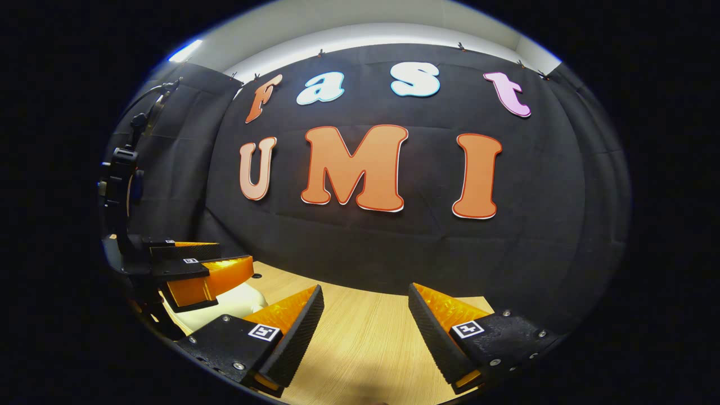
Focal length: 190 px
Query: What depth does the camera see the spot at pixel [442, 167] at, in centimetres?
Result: Around 46.8cm.
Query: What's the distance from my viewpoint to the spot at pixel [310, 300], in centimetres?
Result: The spot at pixel [310, 300] sits about 11.5cm away.
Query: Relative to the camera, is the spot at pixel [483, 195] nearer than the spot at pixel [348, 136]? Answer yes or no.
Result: Yes.
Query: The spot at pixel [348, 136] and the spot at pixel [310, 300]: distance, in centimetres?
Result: It's about 53.6cm.
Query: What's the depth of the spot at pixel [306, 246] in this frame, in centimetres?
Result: Roughly 64.2cm.
